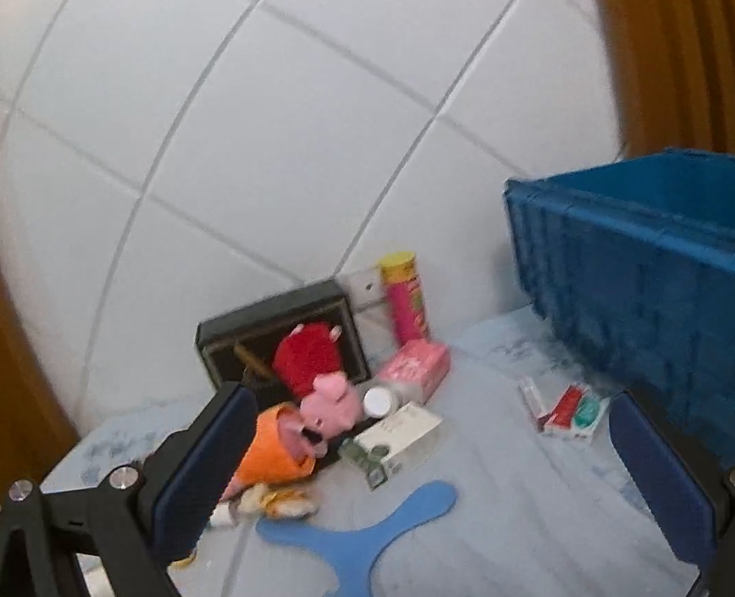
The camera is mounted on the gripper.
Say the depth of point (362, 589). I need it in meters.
0.39
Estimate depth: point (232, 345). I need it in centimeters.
68
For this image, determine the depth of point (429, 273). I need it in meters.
0.87
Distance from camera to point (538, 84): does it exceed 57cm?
yes
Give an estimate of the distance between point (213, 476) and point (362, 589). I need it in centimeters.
40
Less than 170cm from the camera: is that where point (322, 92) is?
yes
